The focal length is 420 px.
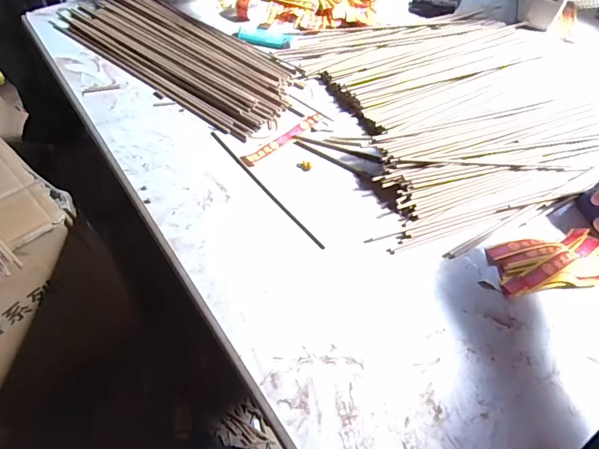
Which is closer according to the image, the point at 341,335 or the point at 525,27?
the point at 341,335

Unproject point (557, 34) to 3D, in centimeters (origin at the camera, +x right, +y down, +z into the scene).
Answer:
(40.6, -30.0, 68.9)

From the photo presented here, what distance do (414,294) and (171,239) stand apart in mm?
243

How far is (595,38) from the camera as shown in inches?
27.06

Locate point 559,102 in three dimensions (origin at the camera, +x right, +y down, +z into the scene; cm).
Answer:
(33.4, -15.7, 56.3)

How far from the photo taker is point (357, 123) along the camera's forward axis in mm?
531

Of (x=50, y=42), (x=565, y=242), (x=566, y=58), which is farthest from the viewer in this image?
(x=566, y=58)

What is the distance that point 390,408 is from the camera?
35.5 centimetres

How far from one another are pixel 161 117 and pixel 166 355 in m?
0.431

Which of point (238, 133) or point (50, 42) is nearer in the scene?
point (238, 133)

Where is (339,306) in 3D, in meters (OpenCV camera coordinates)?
(0.037, 0.077, 0.399)

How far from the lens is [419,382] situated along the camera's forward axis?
36.9 centimetres

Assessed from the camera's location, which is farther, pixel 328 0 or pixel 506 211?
pixel 328 0

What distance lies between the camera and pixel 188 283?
39.4cm

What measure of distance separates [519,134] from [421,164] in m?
0.148

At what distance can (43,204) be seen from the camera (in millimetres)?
462

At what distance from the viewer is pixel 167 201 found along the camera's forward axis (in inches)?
17.37

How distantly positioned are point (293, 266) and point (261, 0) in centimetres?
45.0

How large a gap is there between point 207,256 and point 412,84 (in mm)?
360

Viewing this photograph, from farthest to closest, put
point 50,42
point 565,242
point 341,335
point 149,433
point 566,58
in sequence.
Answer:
1. point 149,433
2. point 566,58
3. point 50,42
4. point 565,242
5. point 341,335

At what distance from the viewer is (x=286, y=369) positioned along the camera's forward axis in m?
0.363

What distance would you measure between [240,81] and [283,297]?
28.9 cm

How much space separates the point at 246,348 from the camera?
36.9 centimetres
